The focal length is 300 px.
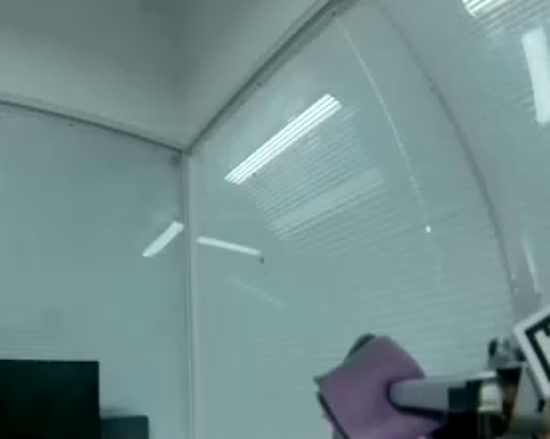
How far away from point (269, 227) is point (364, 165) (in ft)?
1.303

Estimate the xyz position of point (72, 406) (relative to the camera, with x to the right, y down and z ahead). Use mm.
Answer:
(-627, 583, 677)

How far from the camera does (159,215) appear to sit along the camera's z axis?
4.847ft

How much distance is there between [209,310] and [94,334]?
20.22 inches

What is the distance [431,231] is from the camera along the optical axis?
0.773 m

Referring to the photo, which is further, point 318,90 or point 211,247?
point 211,247

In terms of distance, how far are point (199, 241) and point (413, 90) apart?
1058mm

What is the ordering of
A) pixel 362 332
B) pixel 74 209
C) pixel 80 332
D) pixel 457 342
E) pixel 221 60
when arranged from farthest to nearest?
1. pixel 221 60
2. pixel 74 209
3. pixel 80 332
4. pixel 362 332
5. pixel 457 342

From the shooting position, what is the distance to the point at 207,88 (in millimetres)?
1770

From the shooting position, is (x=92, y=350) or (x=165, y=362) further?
(x=165, y=362)

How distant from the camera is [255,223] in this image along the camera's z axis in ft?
3.967

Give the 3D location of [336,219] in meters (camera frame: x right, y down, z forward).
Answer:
(0.189, -0.002, 0.970)

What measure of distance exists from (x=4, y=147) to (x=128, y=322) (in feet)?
3.269

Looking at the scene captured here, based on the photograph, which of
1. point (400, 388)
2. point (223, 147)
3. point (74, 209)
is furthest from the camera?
point (223, 147)

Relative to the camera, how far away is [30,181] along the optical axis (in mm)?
1053

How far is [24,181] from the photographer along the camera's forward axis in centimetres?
103.2

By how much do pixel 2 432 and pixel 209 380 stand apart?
2.731ft

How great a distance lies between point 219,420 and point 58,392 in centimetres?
65.8

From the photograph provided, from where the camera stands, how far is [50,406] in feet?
2.064

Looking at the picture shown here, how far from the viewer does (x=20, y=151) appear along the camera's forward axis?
1.072 m

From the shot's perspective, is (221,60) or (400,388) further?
(221,60)

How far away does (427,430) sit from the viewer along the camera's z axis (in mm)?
249

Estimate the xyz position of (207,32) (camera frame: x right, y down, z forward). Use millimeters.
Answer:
(-380, -1283, 1960)
